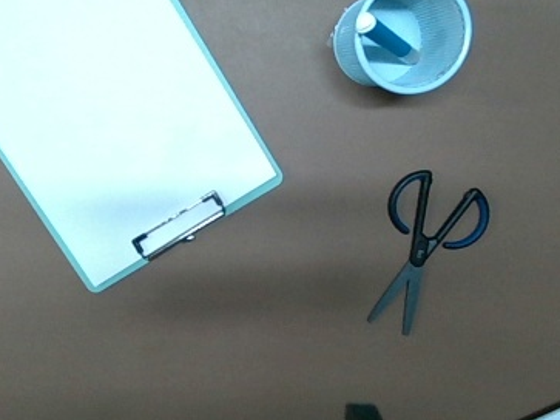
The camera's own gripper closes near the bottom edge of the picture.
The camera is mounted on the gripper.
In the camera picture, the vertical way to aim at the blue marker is up.
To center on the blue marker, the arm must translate right.
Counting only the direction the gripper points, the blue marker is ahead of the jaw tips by 0.29 m.
